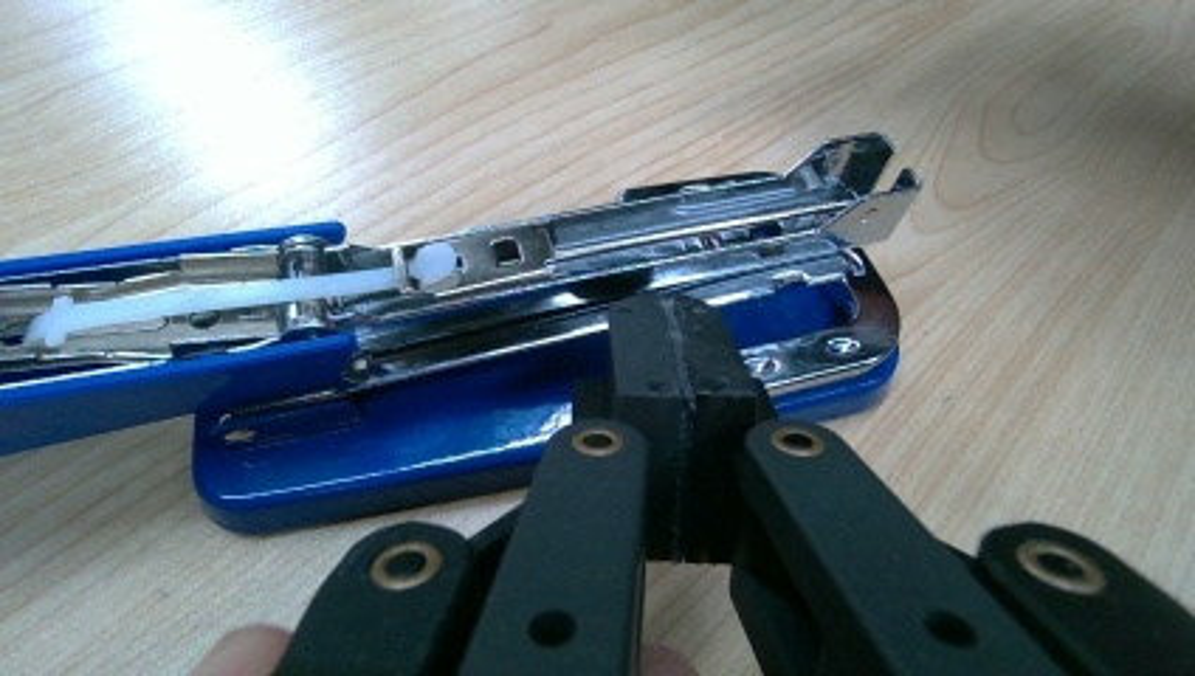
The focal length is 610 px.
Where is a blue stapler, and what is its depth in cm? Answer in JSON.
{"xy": [370, 367], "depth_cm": 10.0}
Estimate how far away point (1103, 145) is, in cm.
18.7
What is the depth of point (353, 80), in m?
0.173
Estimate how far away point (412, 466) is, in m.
0.101
